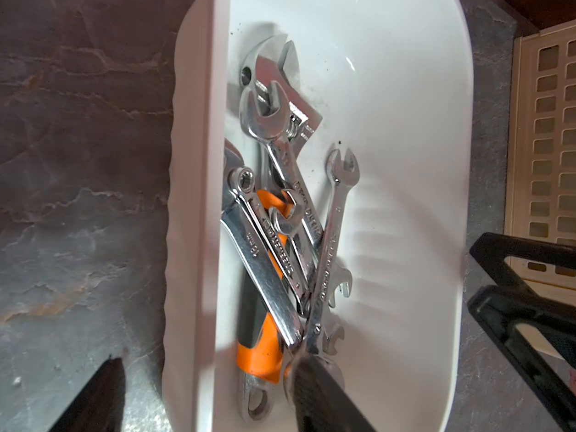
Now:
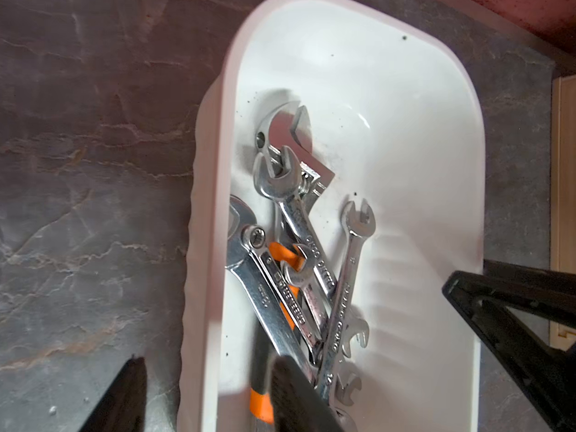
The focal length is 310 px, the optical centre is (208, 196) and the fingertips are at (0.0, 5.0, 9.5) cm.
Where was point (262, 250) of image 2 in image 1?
[251, 196]
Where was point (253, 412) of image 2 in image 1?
[241, 366]
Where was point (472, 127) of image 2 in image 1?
[462, 68]
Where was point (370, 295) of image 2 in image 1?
[354, 246]
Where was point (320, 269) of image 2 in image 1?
[307, 218]
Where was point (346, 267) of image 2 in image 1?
[332, 217]
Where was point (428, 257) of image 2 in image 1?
[411, 208]
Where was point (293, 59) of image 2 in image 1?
out of view
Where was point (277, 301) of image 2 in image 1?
[266, 250]
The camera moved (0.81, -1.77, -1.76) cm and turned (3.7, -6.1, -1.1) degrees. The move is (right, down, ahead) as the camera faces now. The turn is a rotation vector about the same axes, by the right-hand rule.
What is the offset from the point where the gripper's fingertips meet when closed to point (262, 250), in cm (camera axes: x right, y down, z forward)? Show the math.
In image 1: (251, 196)
Lens distortion: small, but non-square pixels can throw off triangulation
Depth by eye ~ 17.5 cm
Right of the camera ~ 3.0 cm
Down from the camera ~ 2.9 cm
From the fingertips = (right, down, depth) - fingertips = (3.0, 2.9, 17.5) - (0.0, 5.0, 9.5) = (3.0, -2.1, 8.0) cm
Is that point where the fingertips would close? no
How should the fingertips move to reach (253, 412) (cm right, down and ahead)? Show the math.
In image 1: (241, 366)
Lens distortion: small
Without the rotation = (241, 366) rotated by (-3.7, 6.1, 1.1) degrees = (273, 397)
Disparity in x = 273 - 253 = 20 px
Pixels from centre = 273 - 208 = 65 px
Depth = (focal length * move right - pixels from centre * move ahead) / disparity = (310 * 0.81 - 65 * (-1.76)) / 20 = (251.1 - (-114.4)) / 20 = 365.5 / 20 = 18.3 cm
Right of the camera ~ 2.6 cm
Down from the camera ~ 12.0 cm
From the fingertips = (right, down, depth) - fingertips = (2.6, 12.0, 18.3) - (0.0, 5.0, 9.5) = (2.6, 7.0, 8.8) cm
Is that point where the fingertips would close? no
